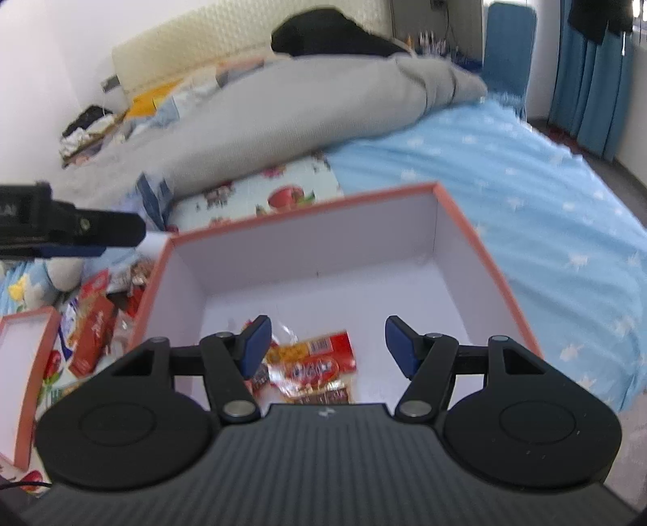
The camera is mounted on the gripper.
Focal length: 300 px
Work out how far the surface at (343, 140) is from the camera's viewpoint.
63.8 centimeters
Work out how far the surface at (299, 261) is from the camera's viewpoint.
38.2 centimeters
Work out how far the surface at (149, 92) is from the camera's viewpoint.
142.3 centimeters
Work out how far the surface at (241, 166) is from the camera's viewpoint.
60.4 centimeters
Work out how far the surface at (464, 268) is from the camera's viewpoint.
28.6 centimeters
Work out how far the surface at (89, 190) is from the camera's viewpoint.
61.1 centimeters
